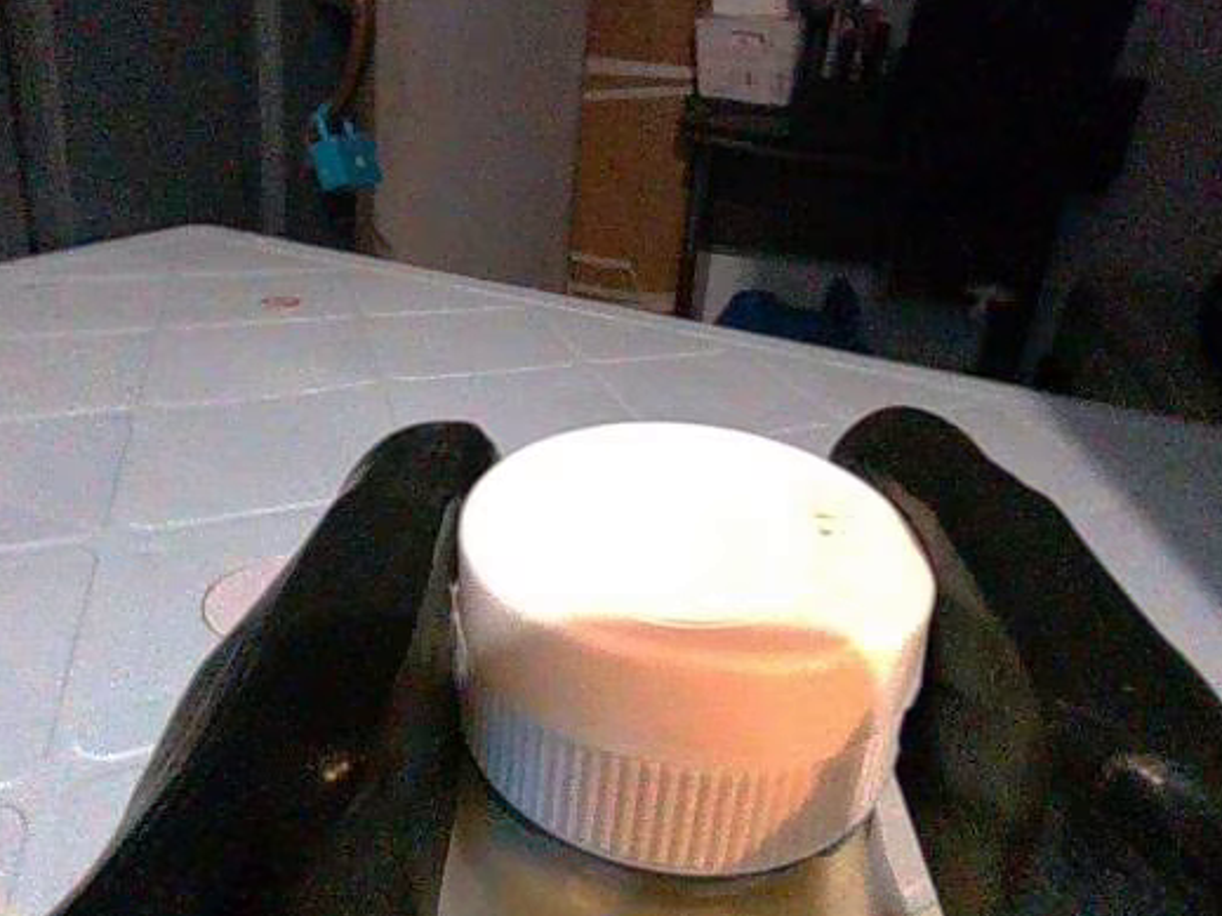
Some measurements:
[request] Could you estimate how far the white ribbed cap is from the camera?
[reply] 67 mm
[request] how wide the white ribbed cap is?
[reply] 33 mm
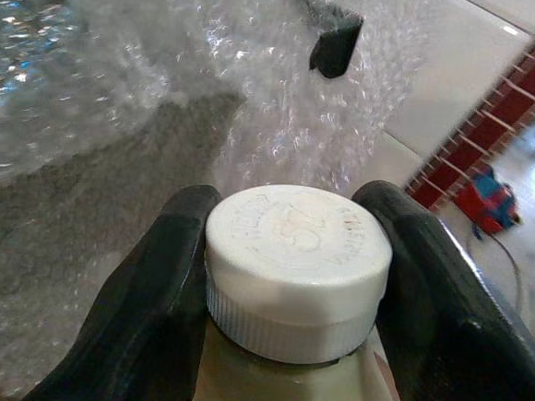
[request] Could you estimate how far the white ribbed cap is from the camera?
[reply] 66 mm
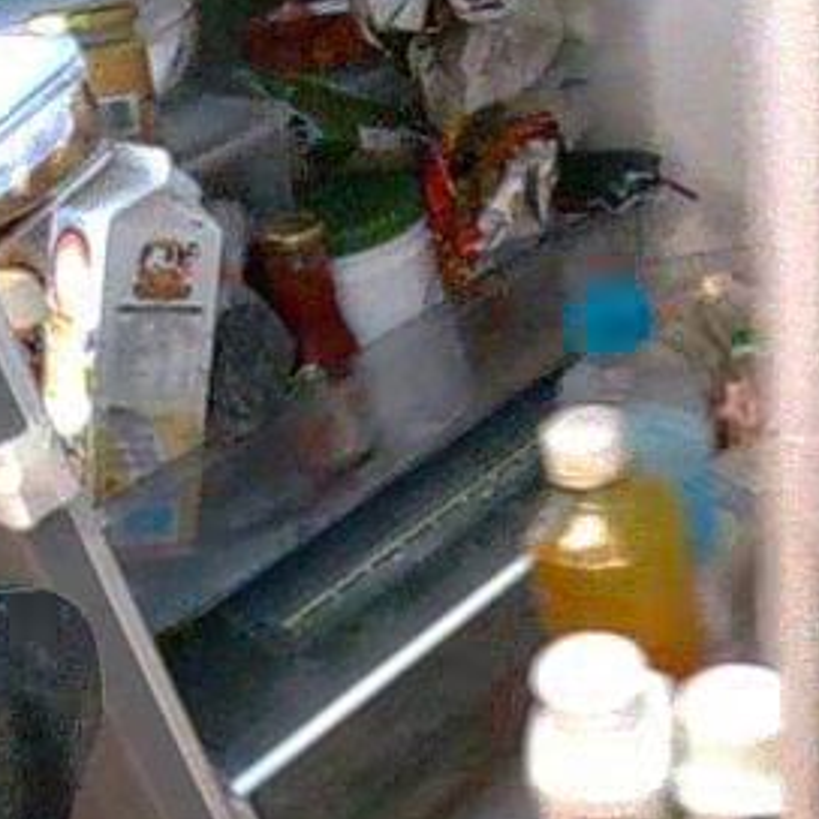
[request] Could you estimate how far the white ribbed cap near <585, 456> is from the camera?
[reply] 464 mm
